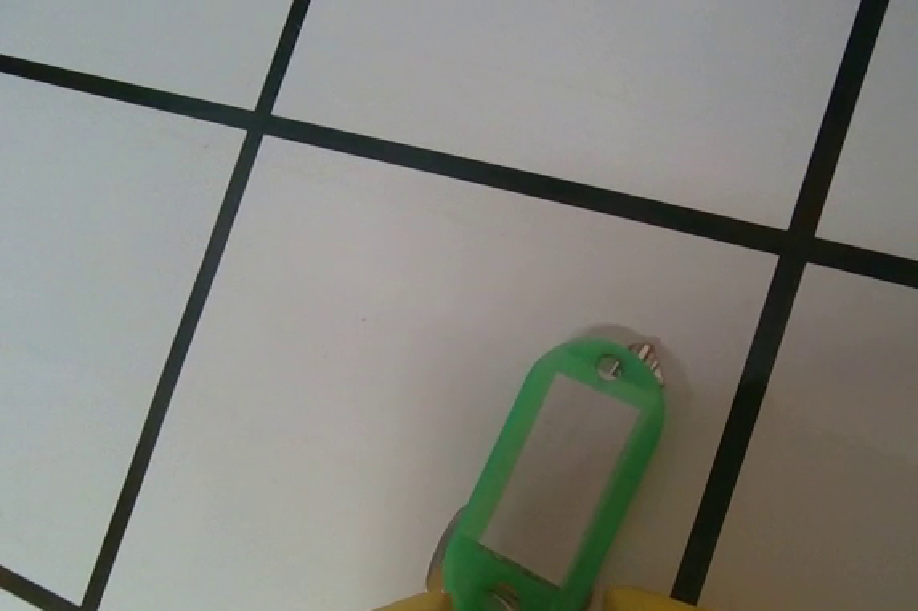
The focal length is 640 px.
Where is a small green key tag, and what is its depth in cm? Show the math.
Location: (540, 520)
Edges: (486, 465), (620, 523)
Size in the image = sqrt((620 - 486)**2 + (523 - 465)**2) = 146 px
Real size ~ 2.3 cm
Distance = focal length * real size / size in the image = 640 * 2.3 / 146 = 10.1 cm
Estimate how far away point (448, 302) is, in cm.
10.7
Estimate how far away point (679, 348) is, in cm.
9.7
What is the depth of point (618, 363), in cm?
9.6
